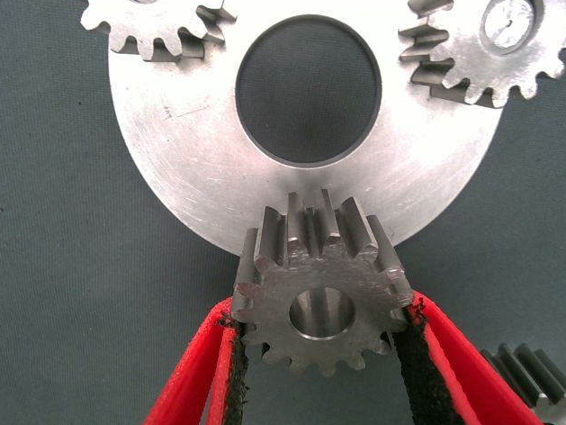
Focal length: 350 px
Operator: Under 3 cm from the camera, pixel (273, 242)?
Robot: No
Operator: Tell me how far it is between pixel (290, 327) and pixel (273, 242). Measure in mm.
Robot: Best guess: 20 mm.
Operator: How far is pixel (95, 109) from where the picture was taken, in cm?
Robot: Depth: 12.7 cm.
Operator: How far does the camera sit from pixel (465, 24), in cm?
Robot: About 8.3 cm.
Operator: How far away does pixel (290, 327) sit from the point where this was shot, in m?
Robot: 0.081 m, roughly.
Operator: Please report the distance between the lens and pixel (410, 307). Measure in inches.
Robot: That's 3.1 in.
